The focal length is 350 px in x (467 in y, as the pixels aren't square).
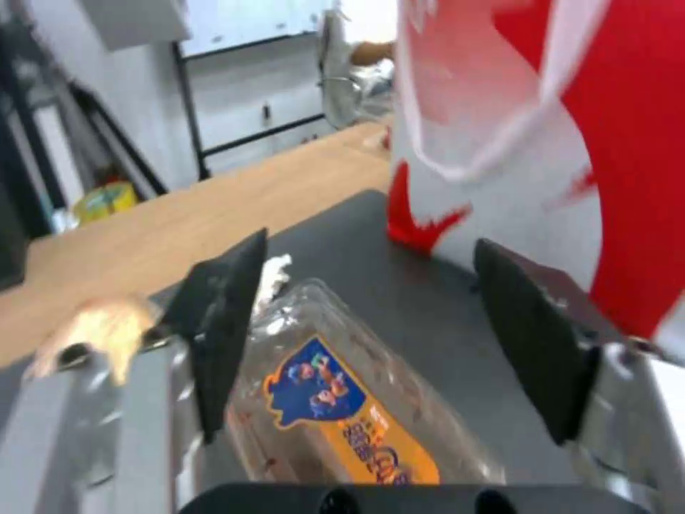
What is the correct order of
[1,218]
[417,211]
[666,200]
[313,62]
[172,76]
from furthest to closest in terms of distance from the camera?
[313,62]
[172,76]
[1,218]
[417,211]
[666,200]

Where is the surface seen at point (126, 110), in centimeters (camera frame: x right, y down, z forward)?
(-149.1, -77.3, 237.8)

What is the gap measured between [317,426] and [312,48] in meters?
3.313

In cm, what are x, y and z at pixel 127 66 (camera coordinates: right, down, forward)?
(-144.3, -97.1, 230.8)

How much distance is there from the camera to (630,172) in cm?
18.9

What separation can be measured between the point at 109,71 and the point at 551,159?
2777 mm

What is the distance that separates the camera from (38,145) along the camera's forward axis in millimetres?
1006

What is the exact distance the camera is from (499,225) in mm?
263

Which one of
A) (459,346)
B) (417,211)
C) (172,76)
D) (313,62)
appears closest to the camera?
(459,346)

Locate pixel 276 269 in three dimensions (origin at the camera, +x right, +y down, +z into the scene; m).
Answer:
(-0.066, 0.008, 0.351)

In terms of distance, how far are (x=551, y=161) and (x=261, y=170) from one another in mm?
515

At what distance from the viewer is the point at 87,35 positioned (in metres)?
2.133

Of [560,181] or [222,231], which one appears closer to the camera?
[560,181]

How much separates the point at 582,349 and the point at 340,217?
1.288 ft

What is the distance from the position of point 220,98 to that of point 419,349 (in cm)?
288.0

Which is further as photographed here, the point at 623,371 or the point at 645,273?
the point at 645,273

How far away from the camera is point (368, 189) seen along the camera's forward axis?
1.751 ft

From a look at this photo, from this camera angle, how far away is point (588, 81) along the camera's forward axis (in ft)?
0.588

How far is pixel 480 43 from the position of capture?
0.701ft

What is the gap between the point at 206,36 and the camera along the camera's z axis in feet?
7.964

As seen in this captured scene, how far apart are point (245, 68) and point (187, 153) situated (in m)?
0.710

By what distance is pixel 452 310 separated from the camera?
1.013ft

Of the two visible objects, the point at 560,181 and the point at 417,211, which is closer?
the point at 560,181
